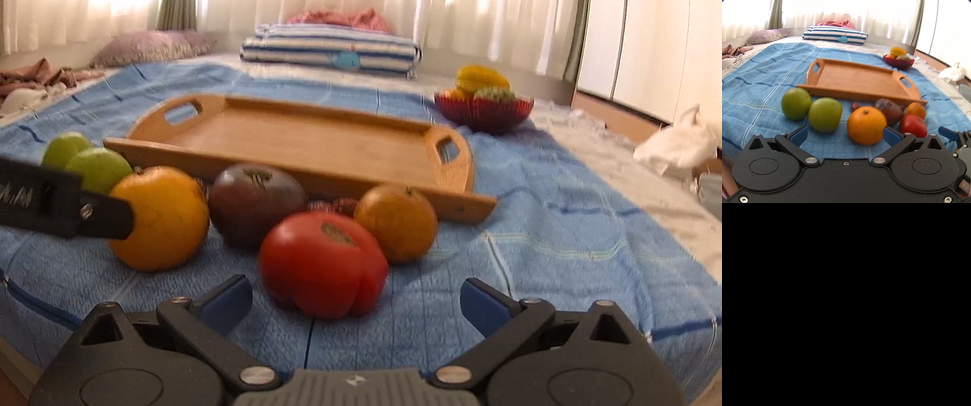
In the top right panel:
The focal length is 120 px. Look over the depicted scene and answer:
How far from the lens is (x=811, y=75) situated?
0.298 meters

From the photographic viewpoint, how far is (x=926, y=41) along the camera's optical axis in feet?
3.872

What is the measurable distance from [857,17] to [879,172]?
186.4 cm

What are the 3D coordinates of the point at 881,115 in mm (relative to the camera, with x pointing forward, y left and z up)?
(177, -55, -28)

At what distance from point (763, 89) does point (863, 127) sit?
10.80 inches

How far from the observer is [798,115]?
181mm

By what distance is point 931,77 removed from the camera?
2.111 feet

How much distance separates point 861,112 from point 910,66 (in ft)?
2.114

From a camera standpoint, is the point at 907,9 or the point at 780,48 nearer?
the point at 780,48

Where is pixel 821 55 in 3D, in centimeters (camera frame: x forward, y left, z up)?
(57.4, 12.8, 22.5)

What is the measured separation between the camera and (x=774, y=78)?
312 millimetres

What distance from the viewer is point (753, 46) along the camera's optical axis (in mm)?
817

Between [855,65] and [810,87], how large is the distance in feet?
0.896

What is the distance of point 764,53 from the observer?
482mm

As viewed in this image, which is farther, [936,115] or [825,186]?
[936,115]

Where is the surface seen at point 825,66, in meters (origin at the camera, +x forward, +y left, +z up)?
(0.435, 0.080, 0.125)

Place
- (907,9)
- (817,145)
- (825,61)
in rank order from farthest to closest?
(907,9), (825,61), (817,145)

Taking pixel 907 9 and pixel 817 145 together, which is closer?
pixel 817 145

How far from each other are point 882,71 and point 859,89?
22.9 centimetres

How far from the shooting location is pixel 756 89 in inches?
9.81

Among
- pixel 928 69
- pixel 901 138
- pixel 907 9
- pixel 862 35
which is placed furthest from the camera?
pixel 907 9

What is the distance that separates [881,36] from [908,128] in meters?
1.766

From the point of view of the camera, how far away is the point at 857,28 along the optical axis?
1519 mm
